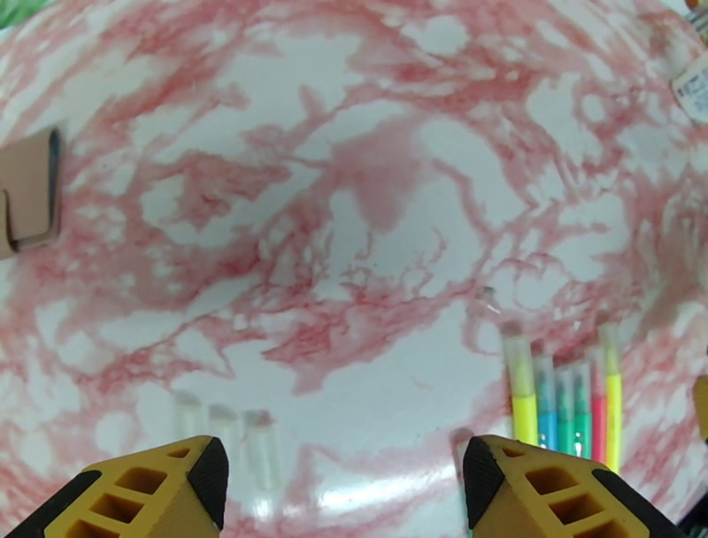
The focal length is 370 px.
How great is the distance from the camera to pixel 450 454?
0.644 feet

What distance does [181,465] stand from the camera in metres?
0.071

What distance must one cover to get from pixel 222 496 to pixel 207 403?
0.109 m

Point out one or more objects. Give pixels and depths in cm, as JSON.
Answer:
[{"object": "pens", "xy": [562, 398], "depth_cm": 19.3}]

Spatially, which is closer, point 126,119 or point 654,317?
point 126,119

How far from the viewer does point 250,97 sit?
20.0 centimetres

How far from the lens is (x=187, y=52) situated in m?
0.198

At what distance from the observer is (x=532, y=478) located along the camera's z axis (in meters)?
0.069

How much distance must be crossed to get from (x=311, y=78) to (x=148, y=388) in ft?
0.674

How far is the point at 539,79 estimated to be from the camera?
218 mm

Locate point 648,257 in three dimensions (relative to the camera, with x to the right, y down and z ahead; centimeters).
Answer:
(23.8, -1.3, 21.8)

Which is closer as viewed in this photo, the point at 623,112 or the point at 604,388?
the point at 604,388

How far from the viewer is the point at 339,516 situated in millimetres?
189

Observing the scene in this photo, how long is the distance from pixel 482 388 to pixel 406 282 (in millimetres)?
78

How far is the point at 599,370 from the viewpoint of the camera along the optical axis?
0.643 feet

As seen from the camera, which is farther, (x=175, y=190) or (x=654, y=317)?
(x=654, y=317)

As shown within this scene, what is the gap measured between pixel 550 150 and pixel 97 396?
0.331 meters

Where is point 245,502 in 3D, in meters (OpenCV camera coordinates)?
(-0.060, 0.135, 0.185)
